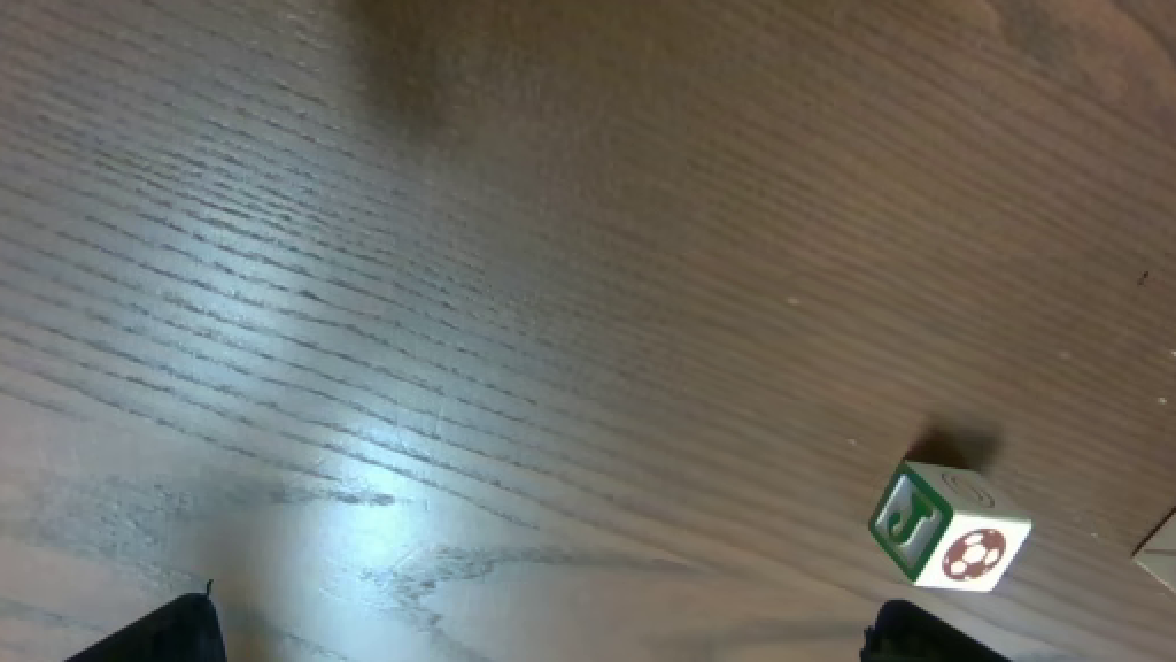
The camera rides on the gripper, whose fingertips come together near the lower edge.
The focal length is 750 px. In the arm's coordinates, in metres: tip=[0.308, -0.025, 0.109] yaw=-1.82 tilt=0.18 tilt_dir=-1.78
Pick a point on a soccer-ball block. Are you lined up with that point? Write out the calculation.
Soccer-ball block: pixel (949, 529)
Where the gripper would land: (461, 309)
Gap right in the image ≈ 0.143 m
Gap up in the image ≈ -0.067 m
Image right, in the arm's axes = (cos(yaw), sin(yaw)) = (cos(-1.82), sin(-1.82)) = (-0.247, -0.969)
Image up, in the arm's axes = (-sin(yaw), cos(yaw)) = (0.969, -0.247)
Move = gap right × image right + gap up × image up = 0.143 × (-0.247, -0.969) + (-0.067) × (0.969, -0.247) = (-0.100, -0.122) m
New position = tip + move = (0.308, -0.025) + (-0.100, -0.122) = (0.208, -0.147) m
Distance to move = √((-0.100)² + (-0.122)²) = 0.158 m
Lined up (within 0.02 m)? 0.158 ≥ 0.02, so no
